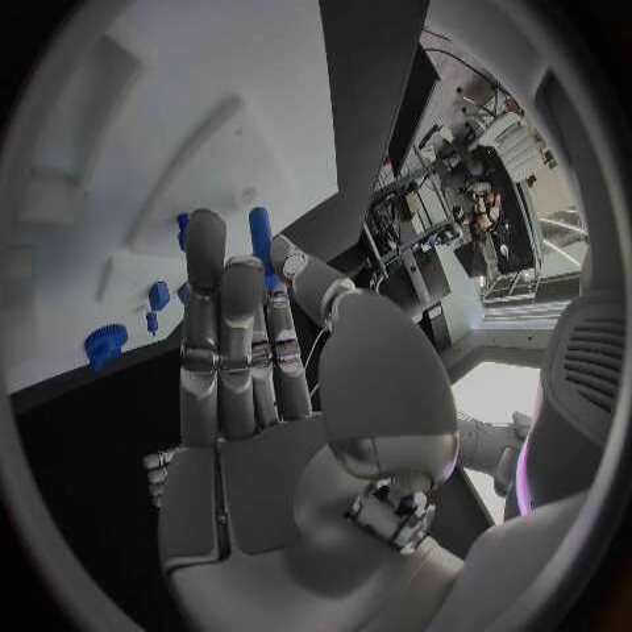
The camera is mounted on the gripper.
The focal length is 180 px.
<question>Which is farther out, pixel (x=411, y=302) or pixel (x=167, y=190)?</question>
<answer>It would be pixel (x=411, y=302).</answer>
<question>From the viewpoint of this shot, is pixel (x=289, y=146) under 50 mm away? Reply YES or NO.</question>
<answer>NO</answer>
<question>Can you tell me whether pixel (x=344, y=263) or pixel (x=469, y=291) is closer to the camera?</question>
<answer>Pixel (x=344, y=263) sits closer.</answer>
<question>Could you estimate how far pixel (x=407, y=273) is from the camera in mm?</question>
<answer>Its depth is about 1163 mm.</answer>
<question>What's the range from the camera to pixel (x=371, y=245) in mm?</question>
<answer>It's about 1120 mm away.</answer>
